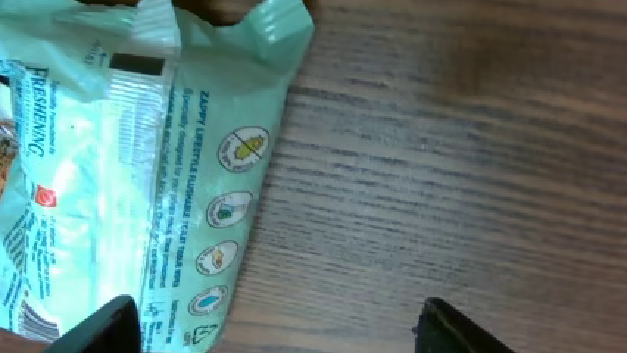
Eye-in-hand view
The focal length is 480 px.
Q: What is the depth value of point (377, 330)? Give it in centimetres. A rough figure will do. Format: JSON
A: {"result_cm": 17}
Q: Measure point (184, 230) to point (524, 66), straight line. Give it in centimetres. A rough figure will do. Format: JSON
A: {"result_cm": 9}
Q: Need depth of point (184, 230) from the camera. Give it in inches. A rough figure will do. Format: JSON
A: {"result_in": 5}
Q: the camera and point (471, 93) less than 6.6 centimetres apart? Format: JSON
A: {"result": false}
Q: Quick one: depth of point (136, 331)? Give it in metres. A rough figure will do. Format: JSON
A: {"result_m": 0.09}
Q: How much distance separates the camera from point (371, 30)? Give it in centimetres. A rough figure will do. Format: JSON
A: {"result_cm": 11}
